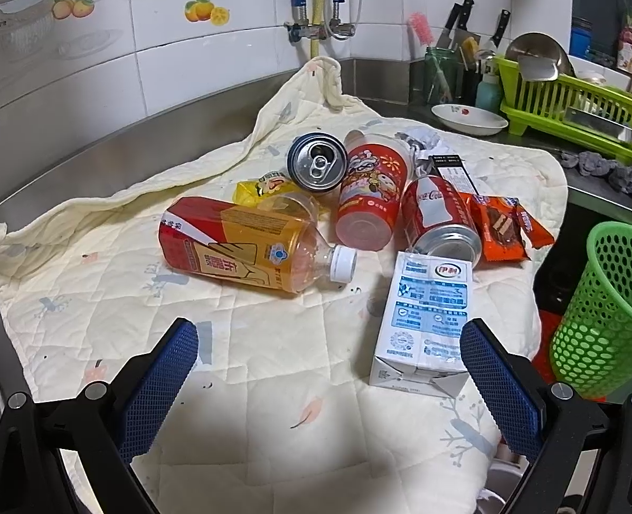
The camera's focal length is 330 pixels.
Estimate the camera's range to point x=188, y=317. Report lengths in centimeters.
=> 27.3 centimeters
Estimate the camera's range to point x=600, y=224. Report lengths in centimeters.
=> 39.4 centimeters
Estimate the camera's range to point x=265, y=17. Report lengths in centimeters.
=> 52.1 centimeters
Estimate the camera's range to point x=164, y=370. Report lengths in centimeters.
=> 8.9 centimeters
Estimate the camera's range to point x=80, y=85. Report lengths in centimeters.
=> 30.7 centimeters
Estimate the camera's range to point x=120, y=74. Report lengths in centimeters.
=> 35.1 centimeters
